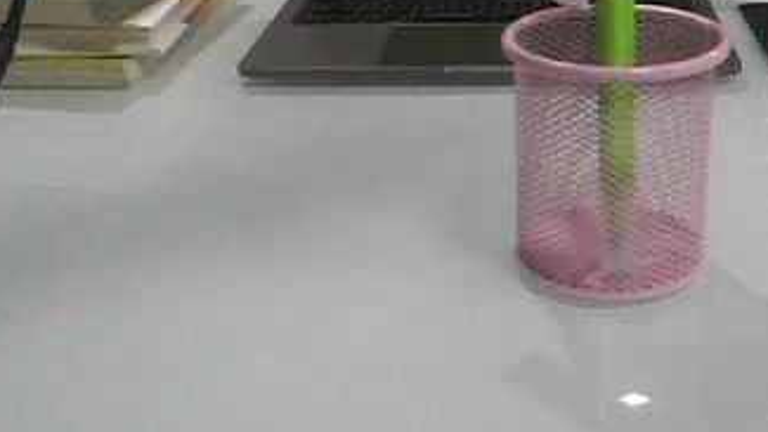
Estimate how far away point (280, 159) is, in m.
0.60
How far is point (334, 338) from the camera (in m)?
0.45
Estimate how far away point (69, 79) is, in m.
0.69
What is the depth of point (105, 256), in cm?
50.8
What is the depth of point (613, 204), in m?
0.44
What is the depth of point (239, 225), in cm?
53.4
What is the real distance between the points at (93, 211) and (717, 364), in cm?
30.5
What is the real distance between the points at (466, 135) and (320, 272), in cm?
16.9
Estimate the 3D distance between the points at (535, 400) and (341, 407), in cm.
6.8
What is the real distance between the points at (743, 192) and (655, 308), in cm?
12.3
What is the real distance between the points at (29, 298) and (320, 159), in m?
0.17
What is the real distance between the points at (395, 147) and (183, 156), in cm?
11.0
